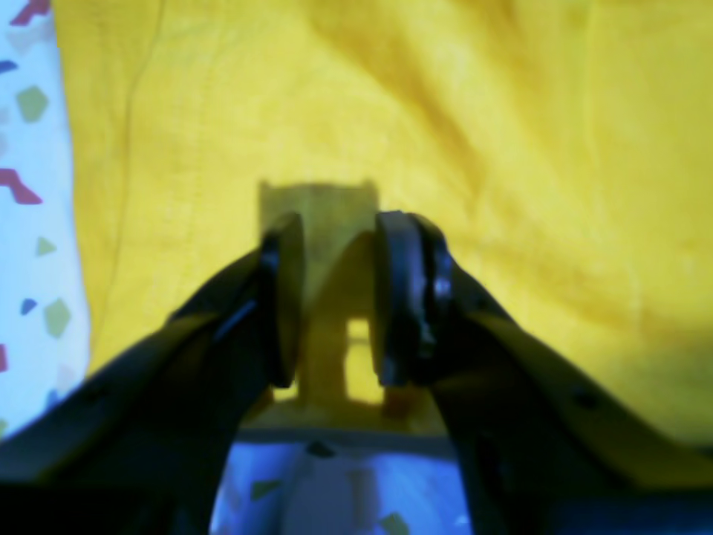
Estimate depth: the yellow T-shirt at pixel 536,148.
roughly 5.3 inches
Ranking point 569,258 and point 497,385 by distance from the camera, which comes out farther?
point 569,258
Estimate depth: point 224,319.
roughly 3.3 inches
